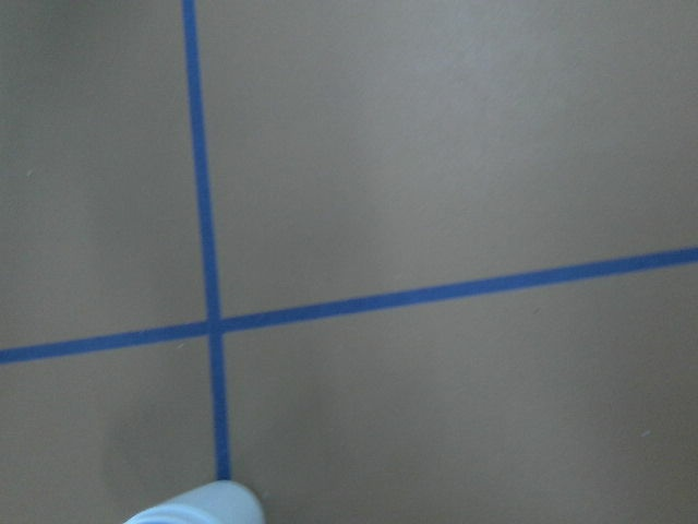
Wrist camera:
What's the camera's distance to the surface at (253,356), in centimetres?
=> around 34.1 centimetres
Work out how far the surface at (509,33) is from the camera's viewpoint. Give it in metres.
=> around 0.361 metres
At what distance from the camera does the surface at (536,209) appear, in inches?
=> around 13.5 inches
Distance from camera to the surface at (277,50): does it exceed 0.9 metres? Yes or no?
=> no
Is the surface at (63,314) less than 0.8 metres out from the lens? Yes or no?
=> yes
